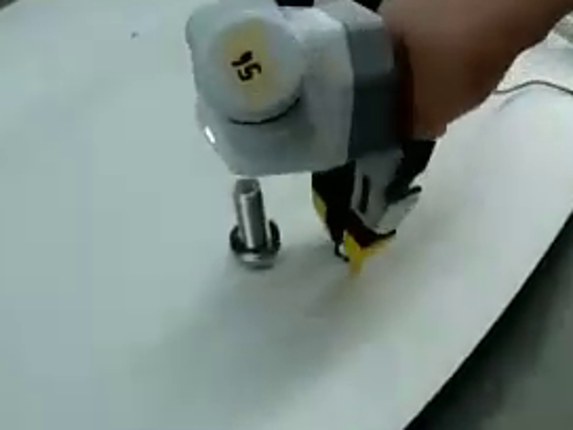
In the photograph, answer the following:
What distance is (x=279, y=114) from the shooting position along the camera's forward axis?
0.508 ft

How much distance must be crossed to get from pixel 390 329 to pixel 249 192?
125 millimetres

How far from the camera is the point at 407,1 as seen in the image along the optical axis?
0.17 metres

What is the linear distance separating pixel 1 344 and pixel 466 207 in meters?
0.38

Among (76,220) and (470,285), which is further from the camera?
(76,220)

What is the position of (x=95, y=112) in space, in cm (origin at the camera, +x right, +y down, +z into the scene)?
(-21.6, -11.9, 46.6)

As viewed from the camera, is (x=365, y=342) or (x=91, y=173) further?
(x=91, y=173)

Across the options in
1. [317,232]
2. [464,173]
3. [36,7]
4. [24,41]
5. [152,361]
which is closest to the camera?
[152,361]

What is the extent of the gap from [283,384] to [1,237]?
291 millimetres

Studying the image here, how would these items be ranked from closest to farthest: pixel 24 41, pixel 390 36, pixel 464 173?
pixel 390 36 < pixel 464 173 < pixel 24 41

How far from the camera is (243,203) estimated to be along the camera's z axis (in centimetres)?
27.2

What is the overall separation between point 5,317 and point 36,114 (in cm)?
29.1

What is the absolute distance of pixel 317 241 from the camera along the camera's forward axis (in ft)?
1.07

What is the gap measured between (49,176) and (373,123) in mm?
350

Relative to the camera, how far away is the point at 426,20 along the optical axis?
0.528 feet

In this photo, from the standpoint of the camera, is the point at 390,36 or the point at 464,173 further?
the point at 464,173

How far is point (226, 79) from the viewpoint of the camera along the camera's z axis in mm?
140

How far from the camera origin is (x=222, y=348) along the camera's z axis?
27.3cm

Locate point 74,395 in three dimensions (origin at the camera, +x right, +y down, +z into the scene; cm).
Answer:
(-14.0, 11.6, 25.3)

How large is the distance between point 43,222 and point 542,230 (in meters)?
0.43

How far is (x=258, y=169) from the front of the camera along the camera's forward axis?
0.18 metres

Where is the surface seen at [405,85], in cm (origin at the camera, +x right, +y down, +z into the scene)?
(4.9, -5.5, 17.7)

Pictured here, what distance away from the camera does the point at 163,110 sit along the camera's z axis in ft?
1.48
